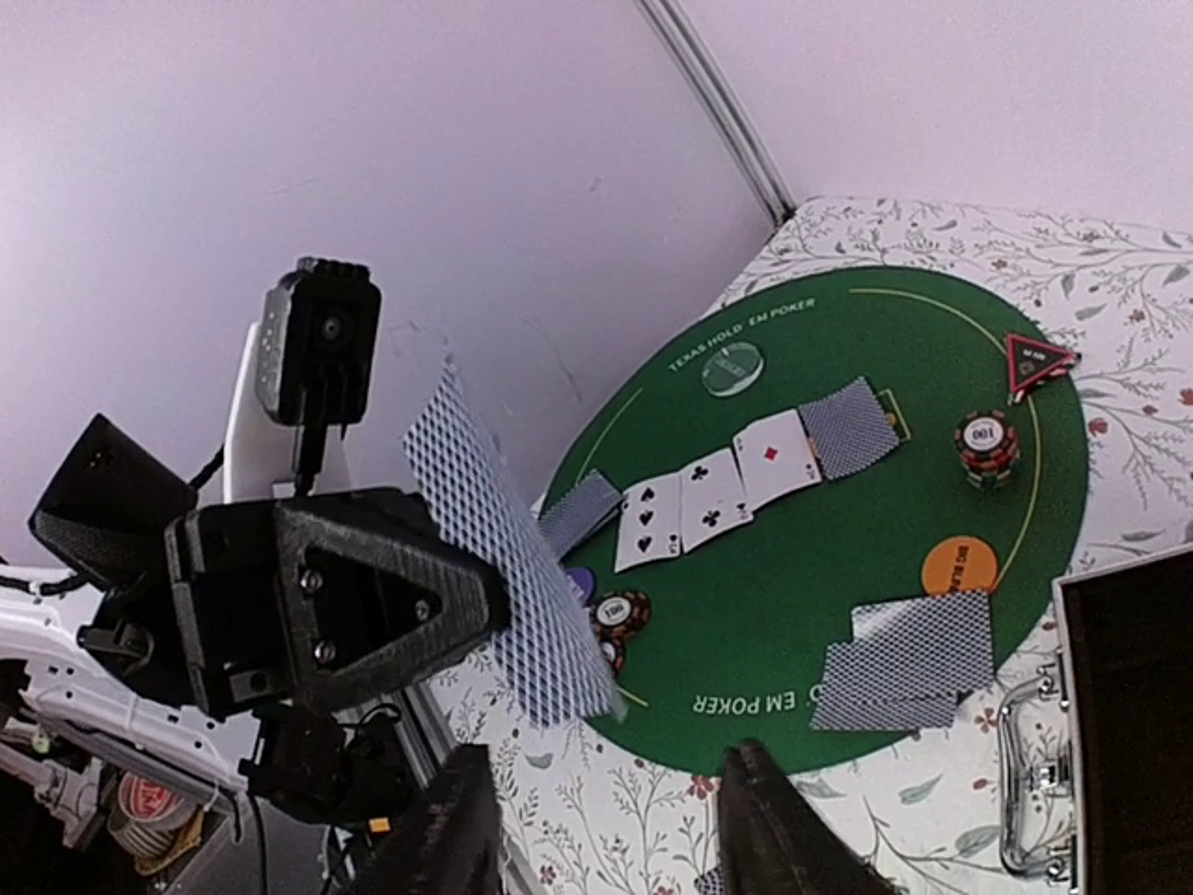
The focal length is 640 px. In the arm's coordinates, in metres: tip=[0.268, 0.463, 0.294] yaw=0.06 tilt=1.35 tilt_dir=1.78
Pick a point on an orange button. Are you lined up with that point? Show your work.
Orange button: pixel (960, 565)
Spot straight below the gripper: (910, 886)
Error right in the picture ≈ 0.083 m
Error up in the picture ≈ 0.171 m
Picture right, in the arm's axes = (cos(yaw), sin(yaw)) = (cos(0.06), sin(0.06)) = (0.998, 0.060)
Picture up, in the arm's axes = (-sin(yaw), cos(yaw)) = (-0.060, 0.998)
Move = error right · picture right + error up · picture up = 0.083 · (0.998, 0.060) + 0.171 · (-0.060, 0.998) = (0.073, 0.176) m
New position = tip + move = (0.268, 0.463) + (0.073, 0.176) = (0.341, 0.639) m
Distance to move = √(0.073² + 0.176²) = 0.191 m
Lined up (within 0.02 m)? 0.191 ≥ 0.02, so no
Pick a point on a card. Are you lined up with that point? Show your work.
Card: pixel (513, 560)
Spot straight below the gripper: (910, 886)
Error right in the picture ≈ -0.028 m
Error up in the picture ≈ 0.059 m
Picture right, in the arm's axes = (cos(yaw), sin(yaw)) = (cos(0.06), sin(0.06)) = (0.998, 0.060)
Picture up, in the arm's axes = (-sin(yaw), cos(yaw)) = (-0.060, 0.998)
Move = error right · picture right + error up · picture up = -0.028 · (0.998, 0.060) + 0.059 · (-0.060, 0.998) = (-0.031, 0.057) m
New position = tip + move = (0.268, 0.463) + (-0.031, 0.057) = (0.237, 0.520) m
Distance to move = √((-0.031)² + 0.057²) = 0.065 m
Lined up (within 0.02 m)? 0.065 ≥ 0.02, so no
